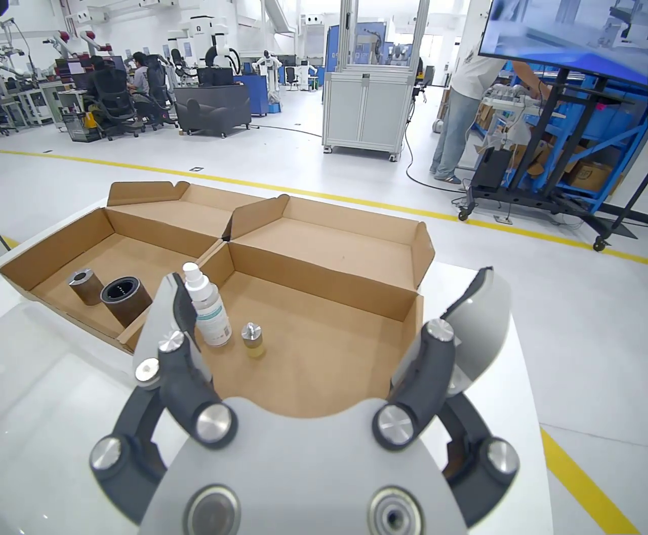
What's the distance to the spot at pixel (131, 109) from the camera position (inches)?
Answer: 129 in
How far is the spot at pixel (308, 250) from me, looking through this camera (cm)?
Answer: 42 cm
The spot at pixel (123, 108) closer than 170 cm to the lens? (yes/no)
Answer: No
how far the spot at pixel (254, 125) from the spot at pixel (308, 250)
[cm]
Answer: 398 cm
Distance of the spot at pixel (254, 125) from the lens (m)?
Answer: 3.71 m
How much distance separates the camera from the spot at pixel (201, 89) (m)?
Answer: 2.94 m
